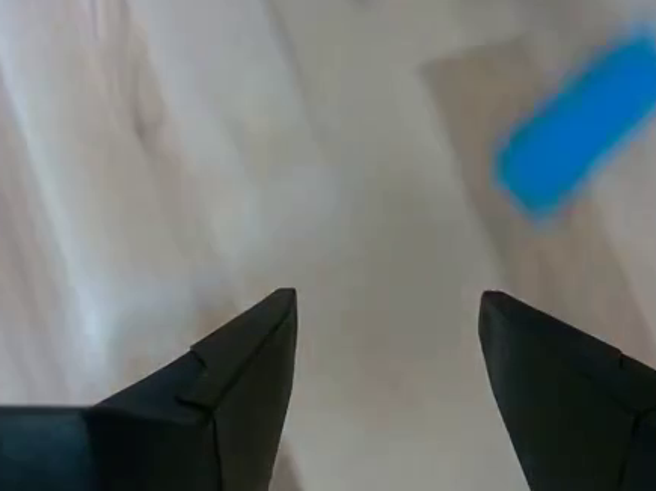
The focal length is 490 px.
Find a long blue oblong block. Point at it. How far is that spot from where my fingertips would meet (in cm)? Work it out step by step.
Where the fingertips would meet: at (390, 310), depth ≈ 11.0 cm
Long blue oblong block: at (563, 142), depth ≈ 17.8 cm
Ahead = object depth − fingertip depth = 17.8 − 11.0 = 6.8 cm
Right of the fingertips ≈ 7.0 cm
Down from the fingertips ≈ -4.9 cm
Straight-line distance = √(ahead² + right² + down²) = √(6.8² + 7.0² + (-4.9)²) = 10.9 cm
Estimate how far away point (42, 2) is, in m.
0.152
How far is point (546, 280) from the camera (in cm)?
17.1
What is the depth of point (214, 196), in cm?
15.5
